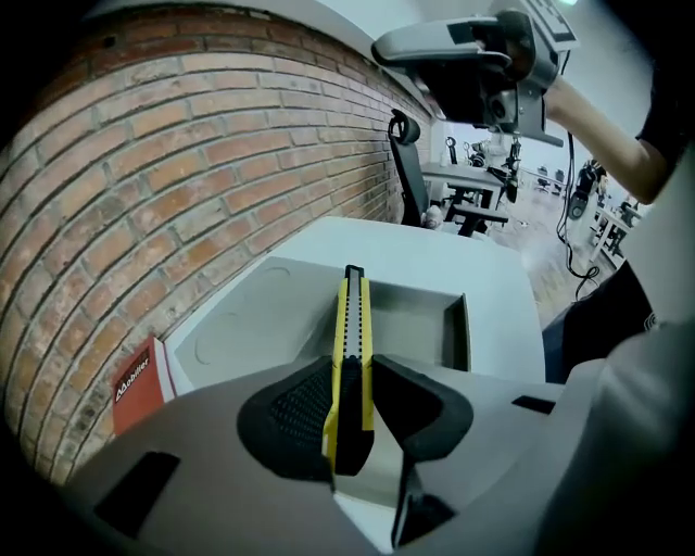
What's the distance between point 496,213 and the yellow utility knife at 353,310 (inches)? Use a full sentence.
The Euclidean distance from point 496,213 to the yellow utility knife at 353,310 measures 30.0 inches.
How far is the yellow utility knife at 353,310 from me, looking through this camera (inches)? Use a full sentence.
Looking through the camera, the yellow utility knife at 353,310 is about 4.7 inches away.
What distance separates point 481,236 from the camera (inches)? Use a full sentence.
The range from the camera to point 481,236 is 27.7 inches.
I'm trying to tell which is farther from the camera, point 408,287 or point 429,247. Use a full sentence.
Of point 408,287 and point 429,247, the one with the larger depth is point 429,247.
